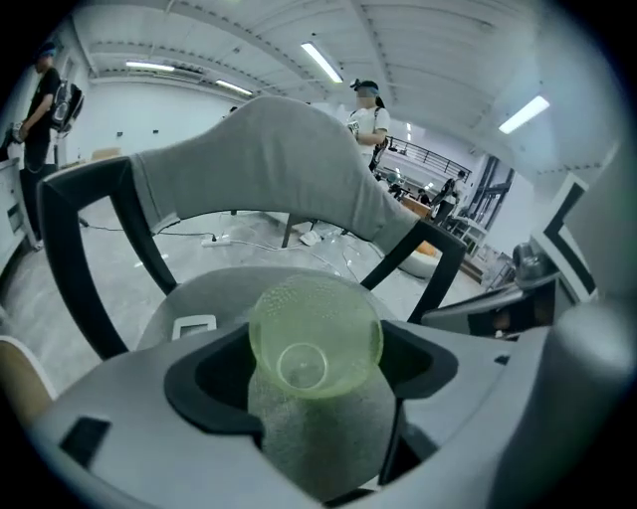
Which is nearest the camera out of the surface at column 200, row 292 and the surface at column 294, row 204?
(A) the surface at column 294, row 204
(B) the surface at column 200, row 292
(B)
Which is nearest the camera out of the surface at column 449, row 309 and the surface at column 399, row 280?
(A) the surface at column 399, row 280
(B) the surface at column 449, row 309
(B)
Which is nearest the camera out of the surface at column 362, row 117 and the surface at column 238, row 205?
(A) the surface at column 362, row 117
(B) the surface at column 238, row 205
(B)
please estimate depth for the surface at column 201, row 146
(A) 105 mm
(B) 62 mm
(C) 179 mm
(C)
